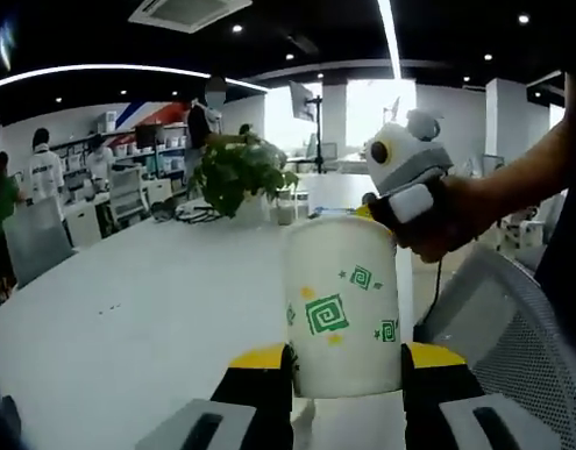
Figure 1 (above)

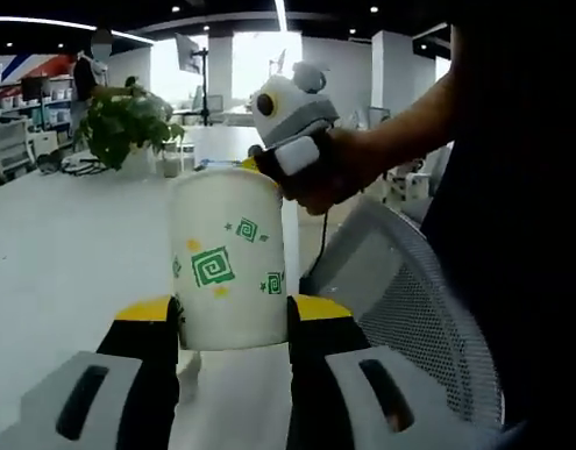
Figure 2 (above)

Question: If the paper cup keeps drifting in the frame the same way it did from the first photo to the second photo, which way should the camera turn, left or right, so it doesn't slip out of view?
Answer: left

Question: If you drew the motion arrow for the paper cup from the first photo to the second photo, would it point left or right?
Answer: left

